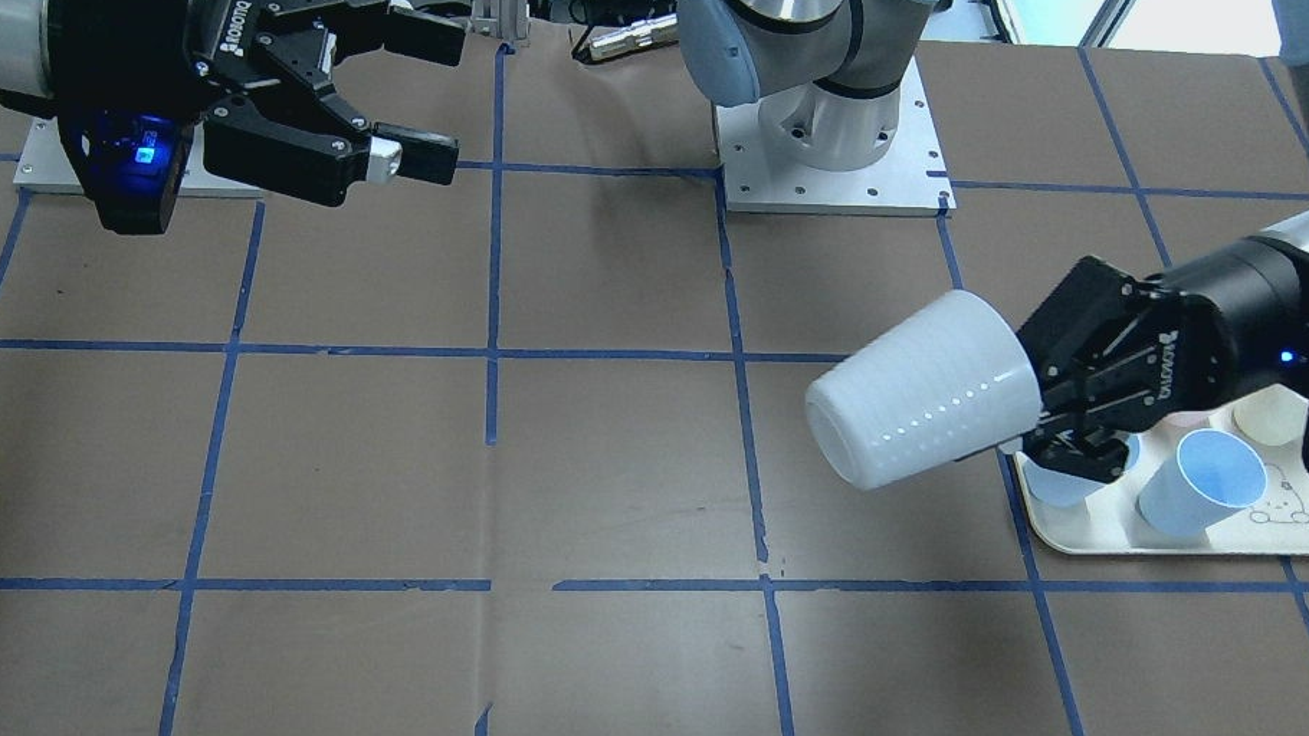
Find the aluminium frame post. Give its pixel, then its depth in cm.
(501, 7), 116.0 cm
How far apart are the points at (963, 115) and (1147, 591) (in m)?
0.584
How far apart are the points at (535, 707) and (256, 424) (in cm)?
36.5
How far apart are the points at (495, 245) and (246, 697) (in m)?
0.501
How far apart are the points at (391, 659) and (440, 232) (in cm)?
45.1
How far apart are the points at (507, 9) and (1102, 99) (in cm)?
70.7
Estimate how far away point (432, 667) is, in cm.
81.5
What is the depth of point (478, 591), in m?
0.852
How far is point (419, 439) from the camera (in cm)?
91.8
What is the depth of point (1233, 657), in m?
0.855
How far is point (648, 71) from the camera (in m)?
1.164
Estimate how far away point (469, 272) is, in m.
1.016
